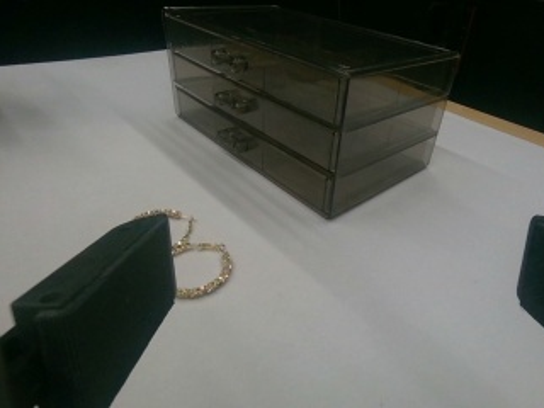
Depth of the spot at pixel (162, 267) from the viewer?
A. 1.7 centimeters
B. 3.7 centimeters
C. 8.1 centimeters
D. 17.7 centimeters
C.
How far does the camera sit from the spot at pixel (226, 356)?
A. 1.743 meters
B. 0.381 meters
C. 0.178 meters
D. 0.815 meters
C.
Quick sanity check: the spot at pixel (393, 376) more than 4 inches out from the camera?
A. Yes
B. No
A.
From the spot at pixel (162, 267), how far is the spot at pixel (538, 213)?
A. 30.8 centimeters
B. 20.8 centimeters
A.
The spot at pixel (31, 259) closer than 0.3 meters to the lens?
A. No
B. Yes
B.
